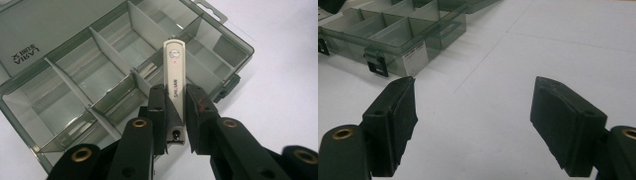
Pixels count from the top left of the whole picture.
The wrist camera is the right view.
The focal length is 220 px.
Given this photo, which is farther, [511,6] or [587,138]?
[511,6]

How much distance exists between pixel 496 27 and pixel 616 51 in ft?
0.48

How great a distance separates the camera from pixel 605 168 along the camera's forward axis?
73 millimetres

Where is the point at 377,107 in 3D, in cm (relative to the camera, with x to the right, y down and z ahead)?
(-3.4, 0.6, 7.0)

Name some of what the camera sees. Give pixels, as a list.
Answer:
- smoky clear organizer box (441, 32)

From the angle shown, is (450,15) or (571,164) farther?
(450,15)

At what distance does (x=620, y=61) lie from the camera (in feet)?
0.77

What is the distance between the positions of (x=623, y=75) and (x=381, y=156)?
0.23m

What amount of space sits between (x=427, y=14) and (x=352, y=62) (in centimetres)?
11.8

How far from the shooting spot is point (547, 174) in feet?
0.48

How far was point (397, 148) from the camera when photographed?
0.07 m

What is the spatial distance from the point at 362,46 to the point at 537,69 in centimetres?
18.9

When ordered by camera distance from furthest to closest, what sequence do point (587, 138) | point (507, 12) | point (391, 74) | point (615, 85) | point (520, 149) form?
point (507, 12), point (391, 74), point (615, 85), point (520, 149), point (587, 138)

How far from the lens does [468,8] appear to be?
0.29 metres

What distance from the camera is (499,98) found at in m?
0.20

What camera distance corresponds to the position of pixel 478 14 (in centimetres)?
34.6

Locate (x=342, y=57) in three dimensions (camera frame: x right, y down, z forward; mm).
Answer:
(-182, -43, 272)

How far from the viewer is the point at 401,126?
7.7cm
